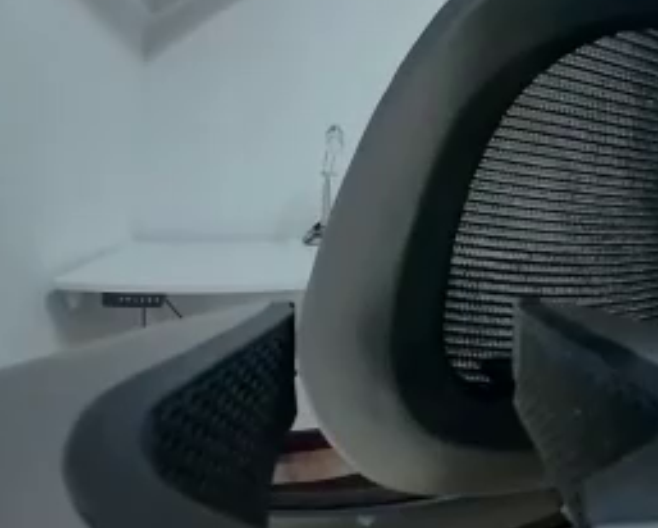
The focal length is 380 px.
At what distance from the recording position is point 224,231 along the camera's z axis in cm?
151.6

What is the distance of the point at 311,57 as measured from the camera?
4.577ft

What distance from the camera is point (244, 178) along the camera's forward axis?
4.850ft

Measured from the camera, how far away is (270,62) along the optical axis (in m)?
1.387

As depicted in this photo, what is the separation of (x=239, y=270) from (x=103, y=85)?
704 millimetres

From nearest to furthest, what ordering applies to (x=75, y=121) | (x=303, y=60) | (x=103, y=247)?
(x=75, y=121) → (x=103, y=247) → (x=303, y=60)

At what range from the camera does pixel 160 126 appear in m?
1.403

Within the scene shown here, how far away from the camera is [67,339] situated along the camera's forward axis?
97.7 cm

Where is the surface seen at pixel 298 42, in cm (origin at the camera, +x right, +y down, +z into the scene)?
(-15.1, -86.3, 137.7)

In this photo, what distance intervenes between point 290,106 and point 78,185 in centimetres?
80.6

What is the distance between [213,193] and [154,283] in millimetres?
647

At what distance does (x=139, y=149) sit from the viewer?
141.2cm

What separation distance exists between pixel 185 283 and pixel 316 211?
0.694 meters

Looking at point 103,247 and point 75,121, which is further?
point 103,247

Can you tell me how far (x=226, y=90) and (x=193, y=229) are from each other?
54.7 cm

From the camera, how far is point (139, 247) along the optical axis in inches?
52.47

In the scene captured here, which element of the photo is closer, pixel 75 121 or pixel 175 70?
pixel 75 121

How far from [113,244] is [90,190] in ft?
0.801

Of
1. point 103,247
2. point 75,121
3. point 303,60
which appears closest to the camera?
point 75,121

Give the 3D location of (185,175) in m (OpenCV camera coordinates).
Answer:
(-0.555, -0.310, 1.455)

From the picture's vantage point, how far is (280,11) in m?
1.342

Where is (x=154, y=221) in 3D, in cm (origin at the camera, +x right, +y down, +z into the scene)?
(-66.6, -13.2, 147.9)
